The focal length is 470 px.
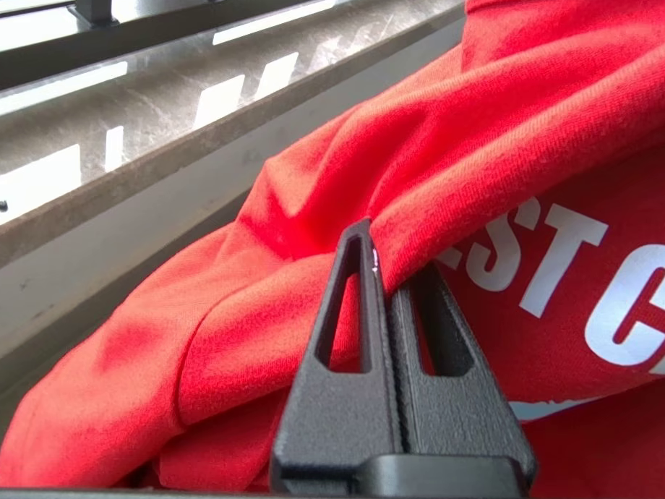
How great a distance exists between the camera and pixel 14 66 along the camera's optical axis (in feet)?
1.11

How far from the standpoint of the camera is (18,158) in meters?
0.35

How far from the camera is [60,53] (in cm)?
36.3

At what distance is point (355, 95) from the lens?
0.76m

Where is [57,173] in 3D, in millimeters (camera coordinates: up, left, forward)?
(57, 206, 354)

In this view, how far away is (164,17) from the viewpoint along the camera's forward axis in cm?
42.7

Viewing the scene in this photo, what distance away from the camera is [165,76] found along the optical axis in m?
0.46

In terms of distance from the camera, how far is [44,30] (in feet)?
1.16

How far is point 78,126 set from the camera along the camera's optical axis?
1.269 ft

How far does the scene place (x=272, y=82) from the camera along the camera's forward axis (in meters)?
0.53
